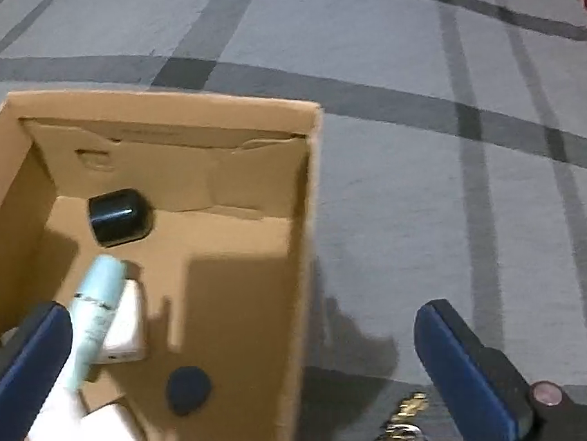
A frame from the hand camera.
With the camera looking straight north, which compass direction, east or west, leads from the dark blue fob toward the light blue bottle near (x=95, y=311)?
west
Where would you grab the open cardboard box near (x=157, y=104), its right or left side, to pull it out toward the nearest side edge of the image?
left
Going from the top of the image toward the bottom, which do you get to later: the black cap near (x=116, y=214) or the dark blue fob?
the dark blue fob
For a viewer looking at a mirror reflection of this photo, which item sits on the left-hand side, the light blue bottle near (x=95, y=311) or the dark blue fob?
the dark blue fob
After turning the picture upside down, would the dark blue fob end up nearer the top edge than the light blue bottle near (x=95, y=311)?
yes
